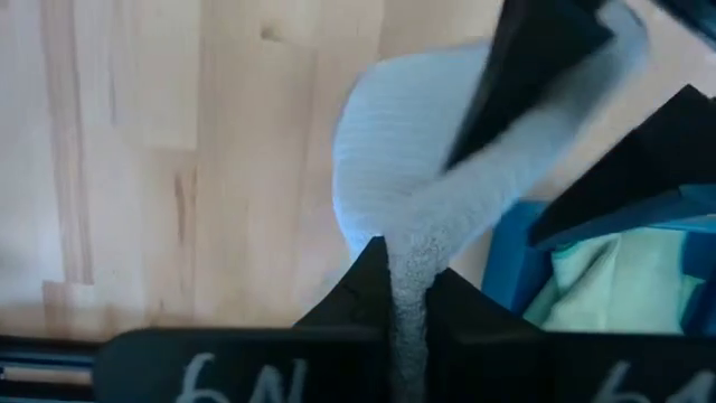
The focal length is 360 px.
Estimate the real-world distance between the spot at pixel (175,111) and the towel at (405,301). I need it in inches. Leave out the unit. 11.3
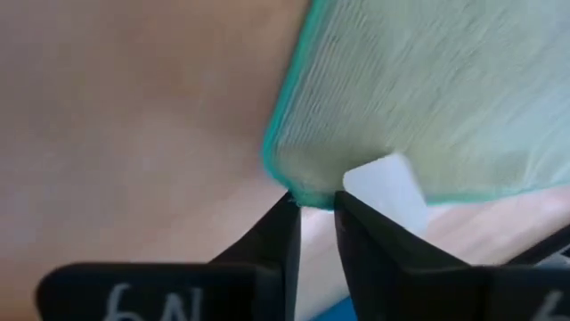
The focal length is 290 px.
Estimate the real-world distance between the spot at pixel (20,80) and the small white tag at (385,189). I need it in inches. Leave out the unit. 5.6
